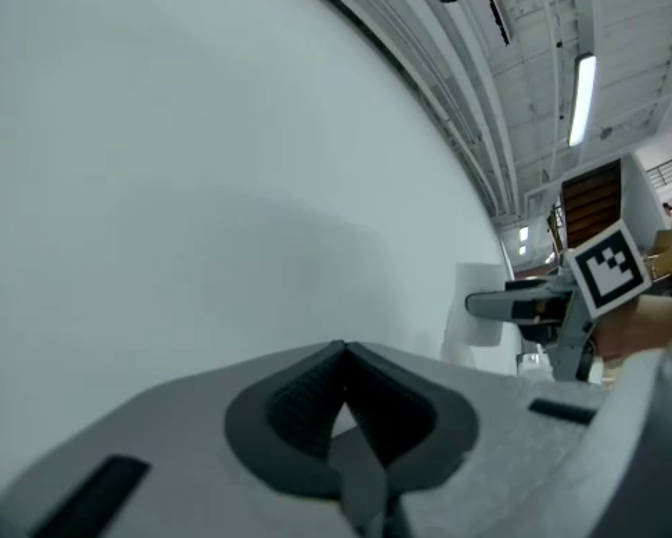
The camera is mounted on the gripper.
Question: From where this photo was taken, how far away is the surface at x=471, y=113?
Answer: 45.9 inches

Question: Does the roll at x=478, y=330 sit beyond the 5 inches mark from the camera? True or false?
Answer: true

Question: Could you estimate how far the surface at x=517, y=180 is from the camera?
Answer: 80.3 inches

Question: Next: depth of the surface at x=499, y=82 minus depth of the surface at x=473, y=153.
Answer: -26.0 inches

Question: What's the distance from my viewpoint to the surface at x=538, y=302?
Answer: 5.7 inches

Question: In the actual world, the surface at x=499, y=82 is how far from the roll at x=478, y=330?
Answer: 77.8 inches

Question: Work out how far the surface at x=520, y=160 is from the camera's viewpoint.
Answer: 66.7 inches

